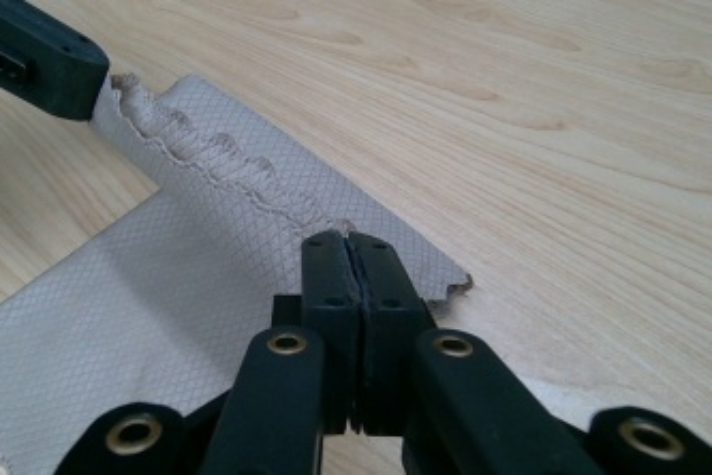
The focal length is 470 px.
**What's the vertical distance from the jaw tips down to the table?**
51 millimetres

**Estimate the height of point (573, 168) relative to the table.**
0 millimetres

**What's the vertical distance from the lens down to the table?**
148 millimetres

